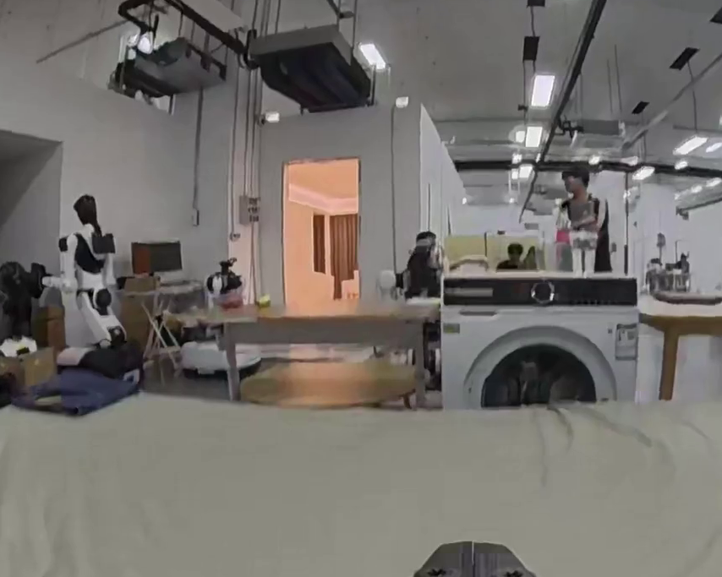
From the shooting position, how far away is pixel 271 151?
22.299 feet

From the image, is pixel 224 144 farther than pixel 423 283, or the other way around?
pixel 224 144

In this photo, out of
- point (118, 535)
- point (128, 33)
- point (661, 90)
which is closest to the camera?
point (118, 535)

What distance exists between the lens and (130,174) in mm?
5510

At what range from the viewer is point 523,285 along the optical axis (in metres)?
1.30

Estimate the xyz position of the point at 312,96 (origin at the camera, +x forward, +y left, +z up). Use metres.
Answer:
(6.119, 0.719, 2.523)

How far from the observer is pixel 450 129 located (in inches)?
336.45

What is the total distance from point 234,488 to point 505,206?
7.98 meters

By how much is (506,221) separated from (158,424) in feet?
25.30

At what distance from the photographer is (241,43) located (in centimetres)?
560.1

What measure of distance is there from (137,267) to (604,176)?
7091 millimetres

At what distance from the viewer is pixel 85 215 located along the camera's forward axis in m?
3.56

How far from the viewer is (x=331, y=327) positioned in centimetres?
159.2

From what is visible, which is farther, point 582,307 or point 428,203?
point 428,203

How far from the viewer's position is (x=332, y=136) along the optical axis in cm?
661.2

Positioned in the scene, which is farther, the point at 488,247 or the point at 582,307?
the point at 488,247

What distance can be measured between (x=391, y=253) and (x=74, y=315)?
3.96m

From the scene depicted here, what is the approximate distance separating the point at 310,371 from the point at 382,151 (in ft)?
16.14

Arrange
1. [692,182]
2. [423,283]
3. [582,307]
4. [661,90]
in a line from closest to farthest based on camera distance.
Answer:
[582,307] < [423,283] < [692,182] < [661,90]

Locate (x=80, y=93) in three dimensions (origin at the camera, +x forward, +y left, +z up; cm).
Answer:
(466.3, 322.6, 218.9)

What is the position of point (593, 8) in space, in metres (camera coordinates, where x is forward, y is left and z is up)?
(4.137, -2.255, 3.058)

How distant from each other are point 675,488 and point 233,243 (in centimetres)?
624.2

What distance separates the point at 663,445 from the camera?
0.63 meters
